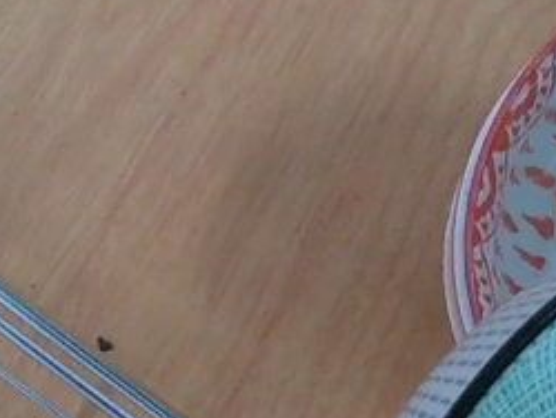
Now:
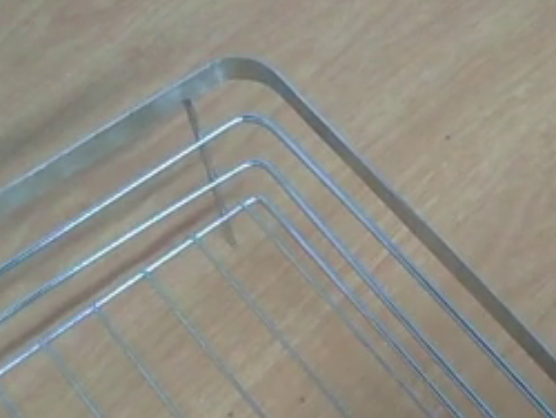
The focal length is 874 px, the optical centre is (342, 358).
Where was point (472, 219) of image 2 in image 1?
out of view
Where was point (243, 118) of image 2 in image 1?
out of view
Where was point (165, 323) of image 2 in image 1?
out of view
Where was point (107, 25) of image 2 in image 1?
out of view
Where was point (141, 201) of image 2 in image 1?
out of view
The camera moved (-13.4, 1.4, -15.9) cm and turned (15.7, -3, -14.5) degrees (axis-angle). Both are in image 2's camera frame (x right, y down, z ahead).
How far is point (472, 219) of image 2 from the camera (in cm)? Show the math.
Match in image 1: out of view, so can't triangulate
Estimated depth ≈ 46.8 cm
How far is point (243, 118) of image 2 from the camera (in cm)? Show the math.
Match in image 1: out of view, so can't triangulate
Estimated depth ≈ 48.1 cm
